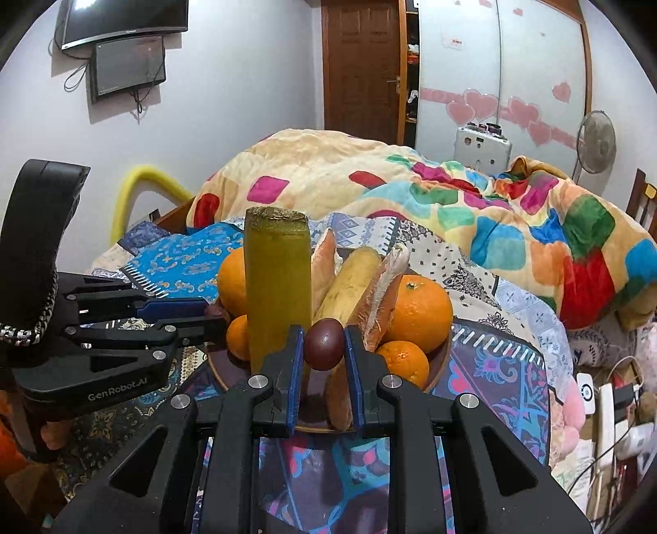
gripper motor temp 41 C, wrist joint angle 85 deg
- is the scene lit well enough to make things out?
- Yes, the room is bright and objects are easy to make out.
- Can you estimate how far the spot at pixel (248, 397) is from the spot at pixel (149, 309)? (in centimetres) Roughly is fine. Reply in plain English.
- Just about 12 centimeters.
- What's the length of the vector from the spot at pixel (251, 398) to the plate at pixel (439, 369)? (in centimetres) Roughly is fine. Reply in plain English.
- It's about 13 centimeters.
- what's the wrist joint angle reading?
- The wrist joint angle reads 85 deg.
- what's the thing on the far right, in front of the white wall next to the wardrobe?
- It's a fan with a round grille.
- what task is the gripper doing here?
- picking or placing fruit
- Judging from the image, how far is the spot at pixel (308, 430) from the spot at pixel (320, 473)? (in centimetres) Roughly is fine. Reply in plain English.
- I'd say 3 centimeters.
